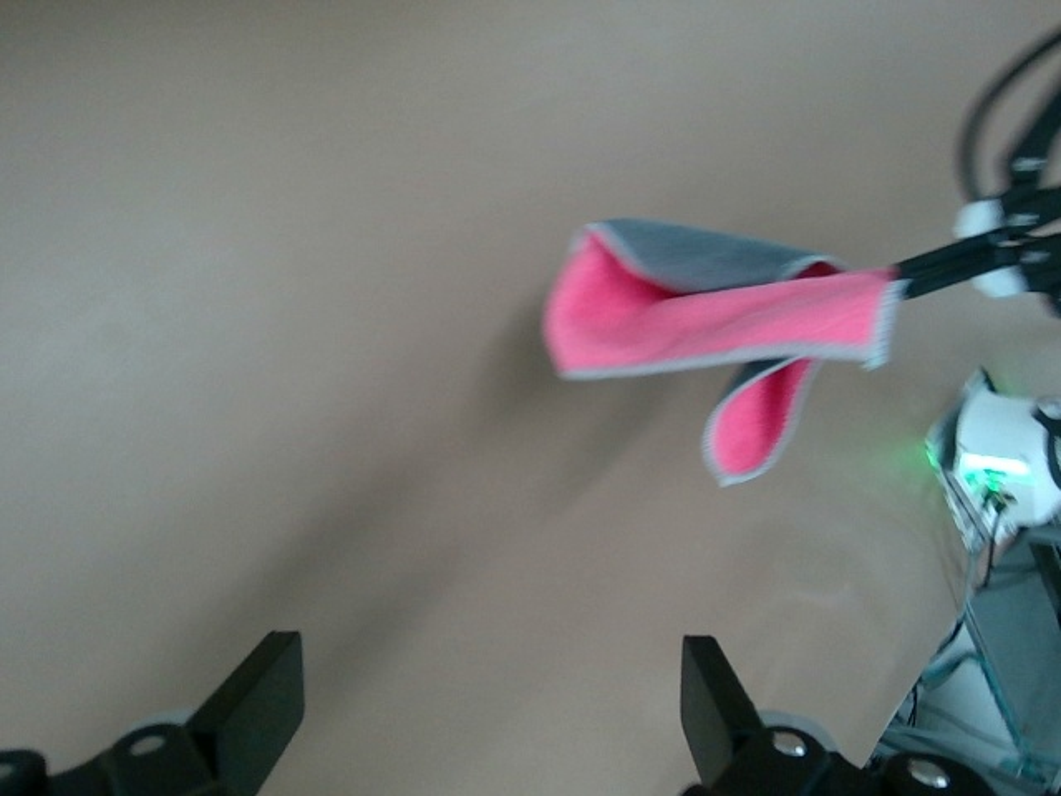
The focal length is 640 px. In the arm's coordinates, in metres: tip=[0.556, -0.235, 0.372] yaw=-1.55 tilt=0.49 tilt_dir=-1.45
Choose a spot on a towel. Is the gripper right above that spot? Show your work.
Towel: at (690, 315)
Spot straight below the gripper: (294, 471)
Gap right in the picture ≈ 0.186 m
Gap up in the picture ≈ 0.104 m
Picture right, in the arm's axes = (cos(yaw), sin(yaw)) = (cos(-1.55), sin(-1.55)) = (0.021, -1.000)
Picture up, in the arm's axes = (-sin(yaw), cos(yaw)) = (1.000, 0.021)
Move = gap right · picture right + gap up · picture up = 0.186 · (0.021, -1.000) + 0.104 · (1.000, 0.021) = (0.108, -0.184) m
New position = tip + move = (0.556, -0.235) + (0.108, -0.184) = (0.664, -0.419) m
Distance to move = √(0.108² + (-0.184)²) = 0.213 m
Lined up (within 0.02 m)? 0.213 ≥ 0.02, so no
